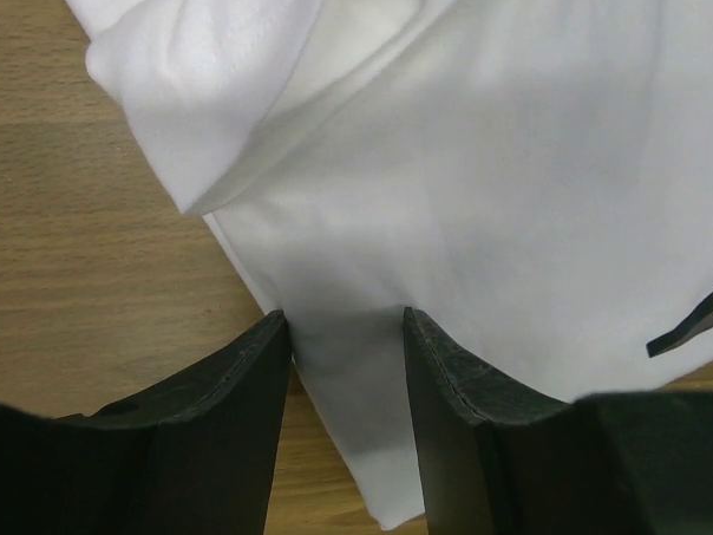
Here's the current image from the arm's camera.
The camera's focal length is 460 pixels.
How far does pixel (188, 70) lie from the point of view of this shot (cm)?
11.8 cm
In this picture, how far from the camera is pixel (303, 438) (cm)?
16.4 cm
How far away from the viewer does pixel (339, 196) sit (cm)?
13.8 cm
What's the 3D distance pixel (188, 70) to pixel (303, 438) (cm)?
12.3 cm
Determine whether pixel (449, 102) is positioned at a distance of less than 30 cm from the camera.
yes
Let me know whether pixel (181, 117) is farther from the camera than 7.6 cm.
yes
